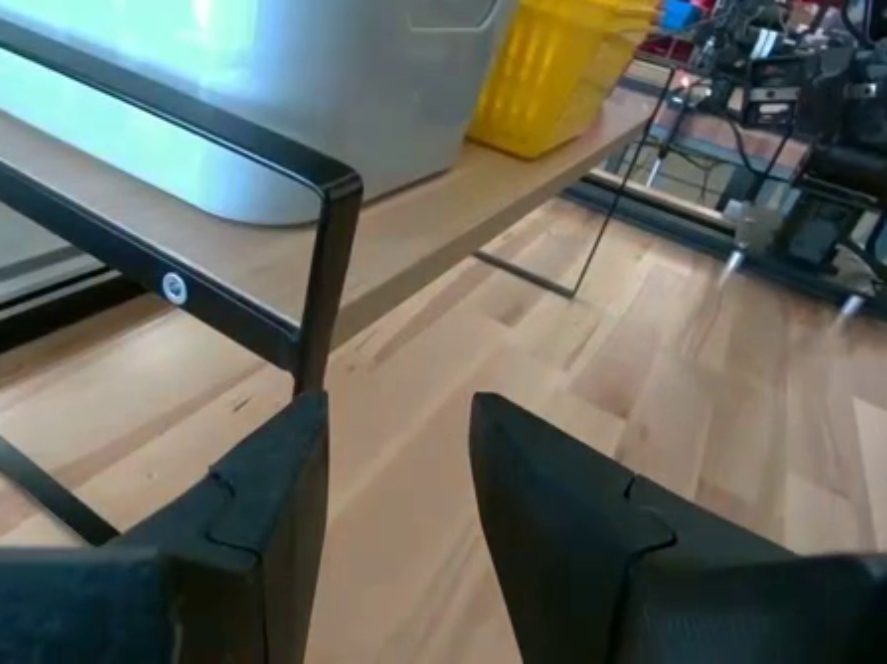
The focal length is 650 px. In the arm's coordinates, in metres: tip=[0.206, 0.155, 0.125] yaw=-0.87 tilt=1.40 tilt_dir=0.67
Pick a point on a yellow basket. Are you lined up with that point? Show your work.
Yellow basket: pixel (583, 16)
Spot straight below the gripper: below the image
Offset right in the image ≈ 0.062 m
Offset up in the image ≈ 0.167 m
Image right, in the arm's axes = (cos(yaw), sin(yaw)) = (cos(-0.87), sin(-0.87)) = (0.645, -0.764)
Image up, in the arm's axes = (-sin(yaw), cos(yaw)) = (0.764, 0.645)
Move = offset right * image right + offset up * image up = 0.062 * (0.645, -0.764) + 0.167 * (0.764, 0.645) = (0.168, 0.060) m
Goal = tip + move = (0.206, 0.155) + (0.168, 0.060) = (0.374, 0.215) m
Distance to move = sqrt(0.168^2 + 0.060^2) = 0.178 m
Lined up (within 0.02 m)? 0.178 >= 0.02, so no
